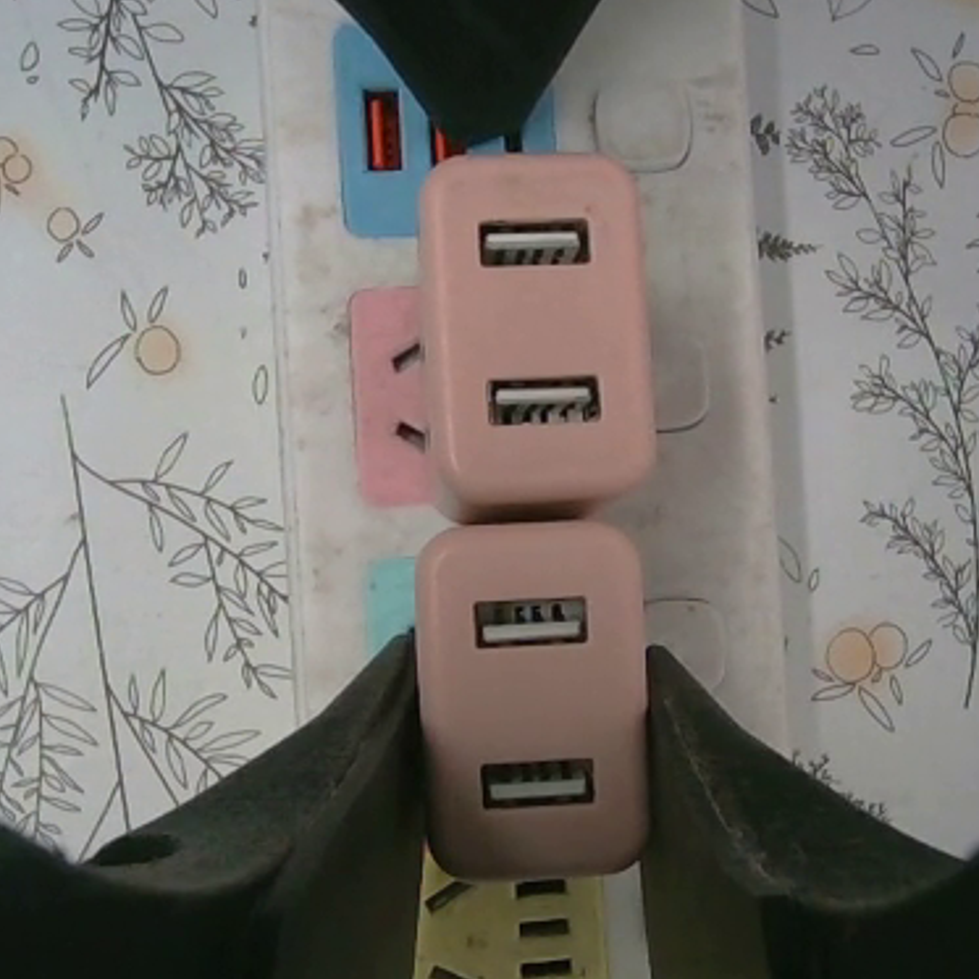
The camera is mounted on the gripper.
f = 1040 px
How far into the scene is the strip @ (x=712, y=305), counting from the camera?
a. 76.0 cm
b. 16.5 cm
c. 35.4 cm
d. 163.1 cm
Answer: b
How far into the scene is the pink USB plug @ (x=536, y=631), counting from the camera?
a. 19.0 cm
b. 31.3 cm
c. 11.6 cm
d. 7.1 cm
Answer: c
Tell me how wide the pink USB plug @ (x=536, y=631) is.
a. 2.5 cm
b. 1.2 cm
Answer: a
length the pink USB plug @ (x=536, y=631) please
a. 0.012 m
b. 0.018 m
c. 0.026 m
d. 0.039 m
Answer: d
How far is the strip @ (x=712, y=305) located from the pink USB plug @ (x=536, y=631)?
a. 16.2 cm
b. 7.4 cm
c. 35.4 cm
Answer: b
